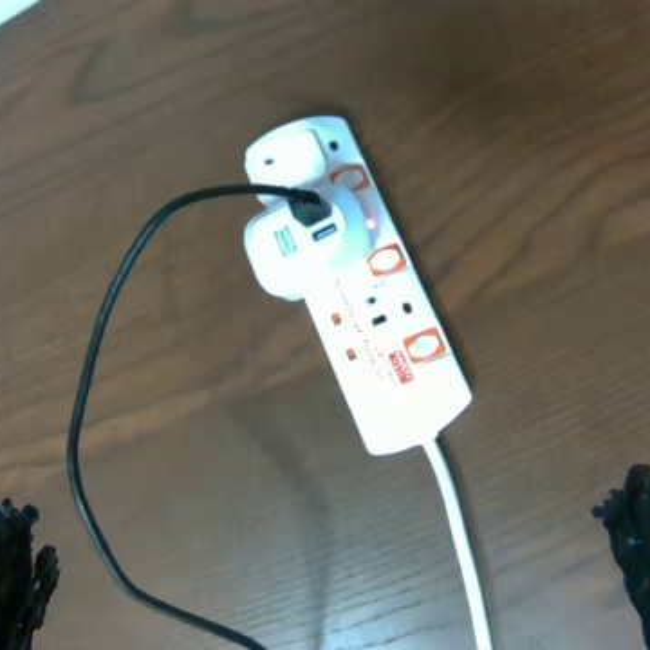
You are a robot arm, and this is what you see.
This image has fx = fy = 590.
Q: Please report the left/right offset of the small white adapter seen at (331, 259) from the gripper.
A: right by 1.6 centimeters
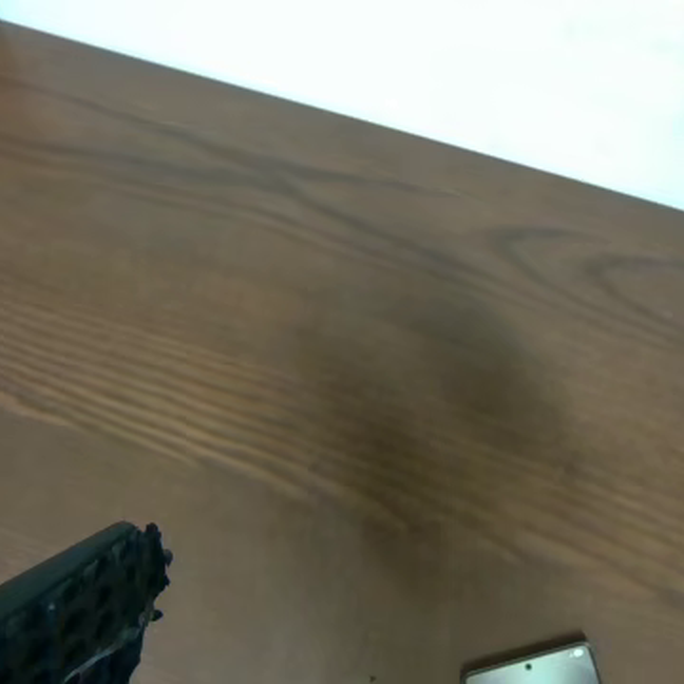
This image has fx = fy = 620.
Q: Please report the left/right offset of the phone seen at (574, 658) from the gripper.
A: right by 8.1 centimeters
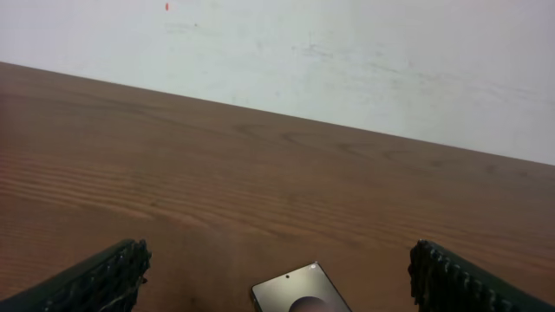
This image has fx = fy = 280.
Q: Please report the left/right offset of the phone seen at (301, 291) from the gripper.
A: right by 2.1 centimeters
